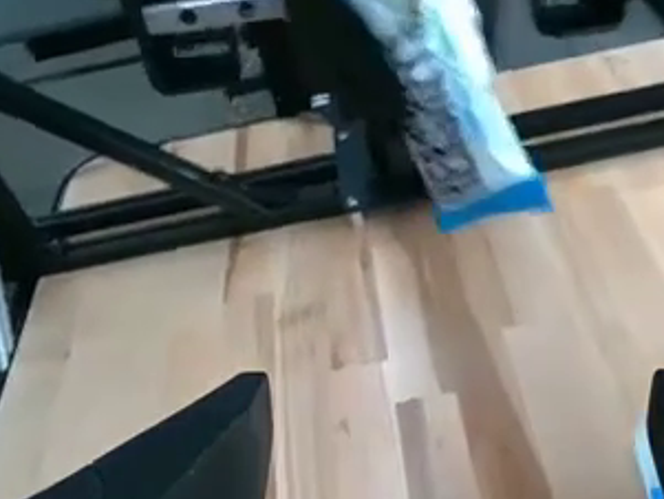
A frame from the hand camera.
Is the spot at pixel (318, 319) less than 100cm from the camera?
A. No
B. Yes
B. Yes

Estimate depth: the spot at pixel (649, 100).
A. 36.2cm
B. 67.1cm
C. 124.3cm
B. 67.1cm

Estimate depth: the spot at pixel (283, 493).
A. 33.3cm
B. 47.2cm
B. 47.2cm

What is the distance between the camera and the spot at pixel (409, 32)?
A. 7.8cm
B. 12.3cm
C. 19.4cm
C. 19.4cm

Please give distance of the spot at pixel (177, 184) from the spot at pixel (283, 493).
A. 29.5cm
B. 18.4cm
A. 29.5cm

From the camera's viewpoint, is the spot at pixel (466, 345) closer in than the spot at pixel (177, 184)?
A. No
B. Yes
B. Yes

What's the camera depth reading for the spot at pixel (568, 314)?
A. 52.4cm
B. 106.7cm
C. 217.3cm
A. 52.4cm

